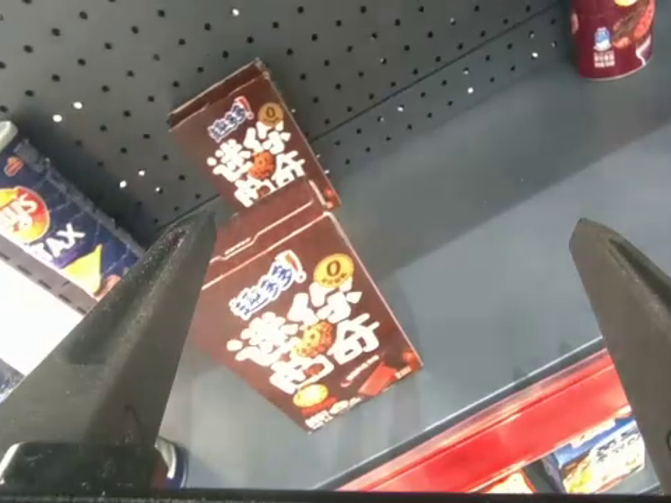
Find the depth of pixel (90, 38). Use mm. Answer in JSON.
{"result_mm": 364}

Find the depth of pixel (400, 460). Use mm. Answer in JSON.
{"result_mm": 283}

Find the depth of pixel (624, 267). Use mm. Answer in JSON.
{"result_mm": 94}

